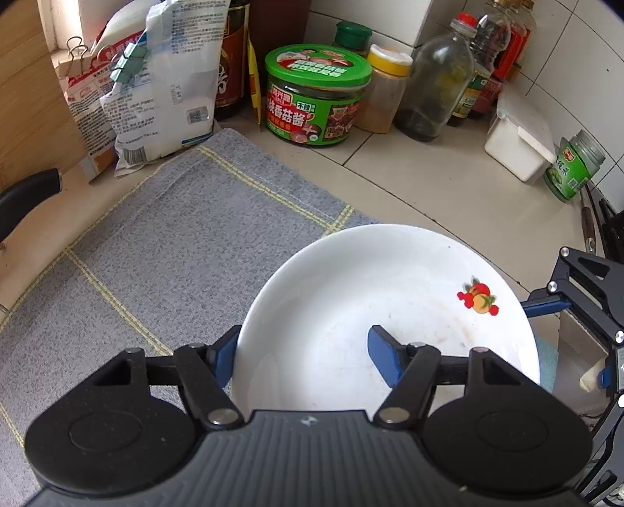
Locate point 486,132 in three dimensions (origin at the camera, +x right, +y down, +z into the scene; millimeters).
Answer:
(310, -226, 400)

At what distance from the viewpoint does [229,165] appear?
0.24 meters

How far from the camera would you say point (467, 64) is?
22.7 cm

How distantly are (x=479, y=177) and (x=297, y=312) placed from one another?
31.3 cm

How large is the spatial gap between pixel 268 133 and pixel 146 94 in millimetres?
134

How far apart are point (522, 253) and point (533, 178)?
0.658ft

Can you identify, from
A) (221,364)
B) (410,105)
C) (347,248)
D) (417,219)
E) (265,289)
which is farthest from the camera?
(410,105)

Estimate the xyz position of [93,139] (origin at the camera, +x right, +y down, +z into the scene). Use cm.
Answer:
(-19.6, -11.1, 19.2)

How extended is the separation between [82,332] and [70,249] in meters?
0.07

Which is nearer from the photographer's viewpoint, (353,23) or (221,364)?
(221,364)

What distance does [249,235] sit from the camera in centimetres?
21.4

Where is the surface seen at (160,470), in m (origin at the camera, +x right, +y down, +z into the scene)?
(-0.028, 0.039, 0.039)

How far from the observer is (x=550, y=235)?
301mm

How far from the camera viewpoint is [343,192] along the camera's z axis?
0.841 ft

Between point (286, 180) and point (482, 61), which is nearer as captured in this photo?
point (286, 180)

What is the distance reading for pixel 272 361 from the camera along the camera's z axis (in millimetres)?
138

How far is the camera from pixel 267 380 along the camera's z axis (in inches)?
5.24

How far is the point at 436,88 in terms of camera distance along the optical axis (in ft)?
0.86

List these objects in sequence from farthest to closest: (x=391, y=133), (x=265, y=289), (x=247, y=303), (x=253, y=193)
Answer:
(x=391, y=133), (x=253, y=193), (x=247, y=303), (x=265, y=289)

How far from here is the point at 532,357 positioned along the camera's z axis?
0.433 feet

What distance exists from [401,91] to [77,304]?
367 mm

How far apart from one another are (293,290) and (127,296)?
0.401 ft

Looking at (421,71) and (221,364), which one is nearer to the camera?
(221,364)
